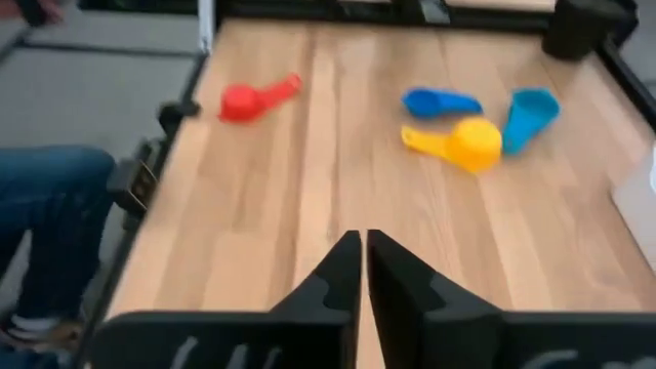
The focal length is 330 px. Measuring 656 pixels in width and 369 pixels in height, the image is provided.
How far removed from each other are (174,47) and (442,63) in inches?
73.99

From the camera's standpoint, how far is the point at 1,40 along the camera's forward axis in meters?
1.948

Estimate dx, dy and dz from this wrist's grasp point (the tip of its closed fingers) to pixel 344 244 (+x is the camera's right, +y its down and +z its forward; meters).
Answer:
(-0.006, -0.002, -0.017)

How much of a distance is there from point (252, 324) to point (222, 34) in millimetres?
688

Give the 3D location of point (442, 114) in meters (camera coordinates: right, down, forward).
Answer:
(0.174, -0.112, 0.511)

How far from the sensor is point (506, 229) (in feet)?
1.317

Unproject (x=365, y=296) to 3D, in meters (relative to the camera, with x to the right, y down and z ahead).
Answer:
(0.038, 0.115, 0.347)

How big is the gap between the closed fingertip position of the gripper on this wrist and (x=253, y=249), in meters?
0.287

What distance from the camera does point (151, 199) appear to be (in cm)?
40.4

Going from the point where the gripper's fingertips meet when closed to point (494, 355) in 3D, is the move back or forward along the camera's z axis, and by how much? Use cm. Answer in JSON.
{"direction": "back", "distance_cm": 7.2}

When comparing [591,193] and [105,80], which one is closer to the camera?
[591,193]

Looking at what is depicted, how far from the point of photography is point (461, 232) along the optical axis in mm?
397

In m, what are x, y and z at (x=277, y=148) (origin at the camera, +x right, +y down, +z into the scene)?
(-0.073, -0.054, 0.464)

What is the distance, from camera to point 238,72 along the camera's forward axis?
0.559 meters

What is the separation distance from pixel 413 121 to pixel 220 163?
0.287m

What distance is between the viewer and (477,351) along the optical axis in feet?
0.133

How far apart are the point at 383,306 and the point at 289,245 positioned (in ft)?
1.000

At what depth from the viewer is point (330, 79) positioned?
551 millimetres

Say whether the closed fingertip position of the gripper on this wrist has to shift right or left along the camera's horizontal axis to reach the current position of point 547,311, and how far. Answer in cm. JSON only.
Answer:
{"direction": "right", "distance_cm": 21.9}

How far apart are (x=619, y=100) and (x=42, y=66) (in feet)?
8.226

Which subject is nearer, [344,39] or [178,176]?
[178,176]

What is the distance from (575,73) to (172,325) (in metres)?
0.748

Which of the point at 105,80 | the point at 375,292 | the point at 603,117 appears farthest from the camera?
the point at 105,80

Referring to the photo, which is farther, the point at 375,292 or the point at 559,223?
the point at 559,223

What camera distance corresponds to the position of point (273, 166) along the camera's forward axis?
0.445 metres

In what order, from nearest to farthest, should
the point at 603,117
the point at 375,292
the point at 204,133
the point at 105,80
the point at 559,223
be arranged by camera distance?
the point at 375,292, the point at 559,223, the point at 204,133, the point at 603,117, the point at 105,80

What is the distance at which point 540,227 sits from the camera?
40.5cm
